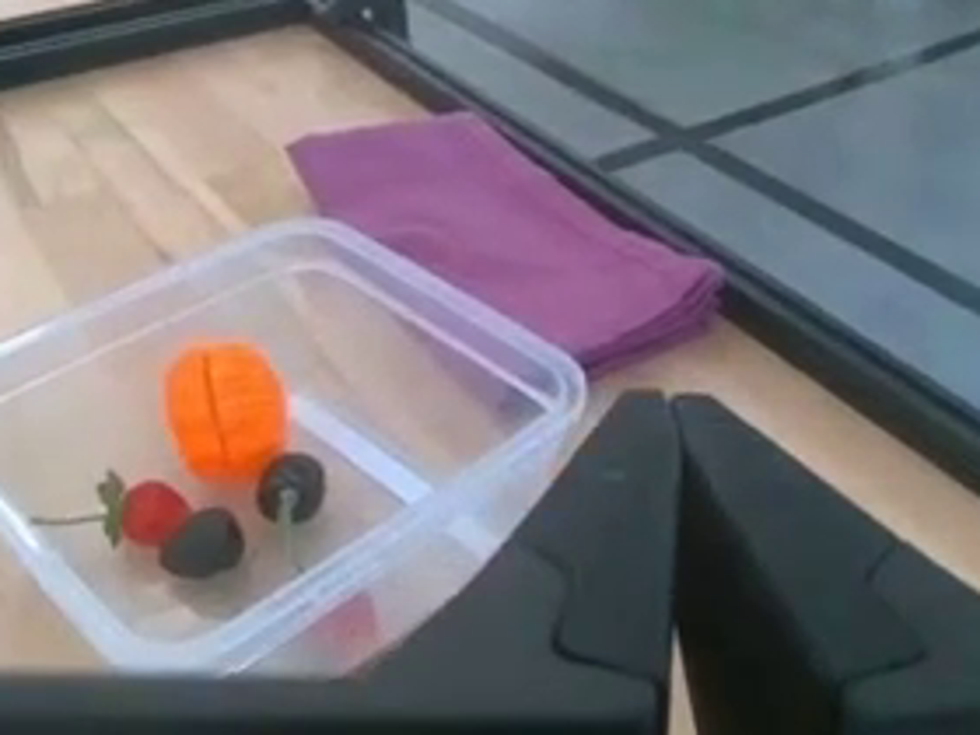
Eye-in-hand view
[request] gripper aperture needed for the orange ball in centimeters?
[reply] Measured across, the orange ball comes to 4.1 centimetres.
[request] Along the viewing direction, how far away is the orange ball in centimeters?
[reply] The orange ball has a depth from the camera of 40.8 centimetres.
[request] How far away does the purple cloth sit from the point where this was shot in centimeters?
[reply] The distance from the camera to the purple cloth is 59.4 centimetres.
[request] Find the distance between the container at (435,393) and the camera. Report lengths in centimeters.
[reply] The container at (435,393) lies at roughly 46.4 centimetres from the camera.
